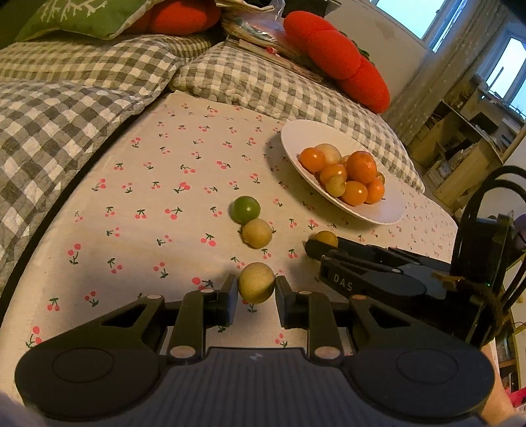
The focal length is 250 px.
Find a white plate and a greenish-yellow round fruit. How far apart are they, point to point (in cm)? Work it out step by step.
White plate: at (298, 134), depth ≈ 34.1 cm
Greenish-yellow round fruit: at (256, 278), depth ≈ 14.9 cm
Offset across the image ≈ 17.8 cm
Depth offset = 34.1 - 14.9 = 19.2 cm
Distance = √(offset across the image² + depth offset²) = √(17.8² + 19.2²) = 26.2 cm
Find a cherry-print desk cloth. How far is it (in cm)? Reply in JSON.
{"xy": [147, 224], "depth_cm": 20.5}
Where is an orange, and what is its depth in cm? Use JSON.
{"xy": [362, 169], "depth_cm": 27.7}
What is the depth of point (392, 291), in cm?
13.3
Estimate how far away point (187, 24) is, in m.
0.388
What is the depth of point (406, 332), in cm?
6.2
